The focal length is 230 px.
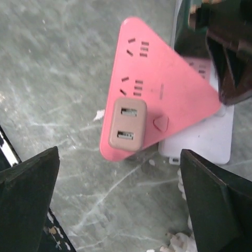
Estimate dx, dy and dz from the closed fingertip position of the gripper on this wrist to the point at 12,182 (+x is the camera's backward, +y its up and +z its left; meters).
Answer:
(0.058, -0.005, 0.042)

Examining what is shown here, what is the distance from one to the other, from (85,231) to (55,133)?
125 millimetres

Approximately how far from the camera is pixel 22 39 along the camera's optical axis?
0.302 metres

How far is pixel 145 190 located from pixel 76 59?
189 mm

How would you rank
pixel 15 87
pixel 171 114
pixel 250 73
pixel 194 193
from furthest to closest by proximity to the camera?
pixel 15 87 → pixel 171 114 → pixel 250 73 → pixel 194 193

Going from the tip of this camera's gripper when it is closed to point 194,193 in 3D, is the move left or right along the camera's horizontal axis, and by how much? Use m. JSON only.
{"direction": "right", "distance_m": 0.039}

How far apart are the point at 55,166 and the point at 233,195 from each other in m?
0.107

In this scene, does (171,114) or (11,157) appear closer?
(171,114)

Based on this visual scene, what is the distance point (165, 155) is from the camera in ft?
0.845

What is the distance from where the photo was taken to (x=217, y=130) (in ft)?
0.843

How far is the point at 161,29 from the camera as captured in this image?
0.304m

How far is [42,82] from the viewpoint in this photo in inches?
11.61

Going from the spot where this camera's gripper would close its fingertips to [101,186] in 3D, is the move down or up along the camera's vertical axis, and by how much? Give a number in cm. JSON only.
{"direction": "down", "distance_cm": 5.6}

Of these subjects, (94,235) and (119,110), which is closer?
(119,110)

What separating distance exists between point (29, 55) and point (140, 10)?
16.0cm

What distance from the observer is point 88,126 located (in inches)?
11.34

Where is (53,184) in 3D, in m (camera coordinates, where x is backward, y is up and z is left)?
(-0.142, -0.036, 0.045)

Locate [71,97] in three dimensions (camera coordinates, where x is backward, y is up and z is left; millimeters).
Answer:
(-292, 37, 70)

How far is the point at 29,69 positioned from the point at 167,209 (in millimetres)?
250

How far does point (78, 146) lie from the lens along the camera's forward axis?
285 millimetres

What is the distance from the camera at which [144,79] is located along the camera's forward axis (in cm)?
23.2

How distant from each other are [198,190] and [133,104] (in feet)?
0.304

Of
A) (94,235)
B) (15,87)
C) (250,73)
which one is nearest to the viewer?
(250,73)

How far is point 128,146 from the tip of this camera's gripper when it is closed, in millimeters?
31

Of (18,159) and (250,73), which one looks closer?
(250,73)

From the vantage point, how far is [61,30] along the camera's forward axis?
0.303 metres

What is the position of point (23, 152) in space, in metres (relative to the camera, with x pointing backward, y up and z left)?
(-0.284, -0.033, 0.128)
